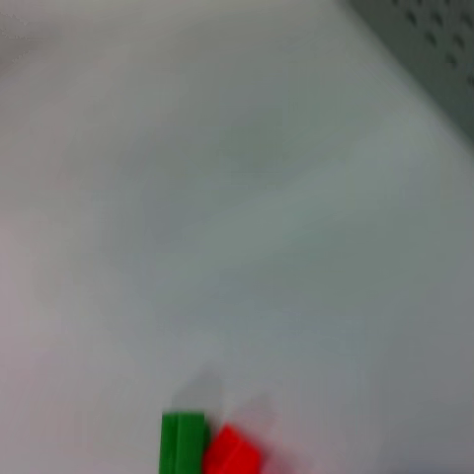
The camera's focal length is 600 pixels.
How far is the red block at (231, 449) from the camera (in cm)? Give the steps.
Real size ≈ 1.7 cm
Edge pixels: (207, 449), (257, 449)
Size in pixels = 257 - 207 = 50 px
Distance from the camera = focal length · real size / size in pixels = 600 · 1.7 / 50 = 20.4 cm
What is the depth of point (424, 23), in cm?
19.6
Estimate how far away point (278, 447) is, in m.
0.209
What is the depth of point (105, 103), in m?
0.246
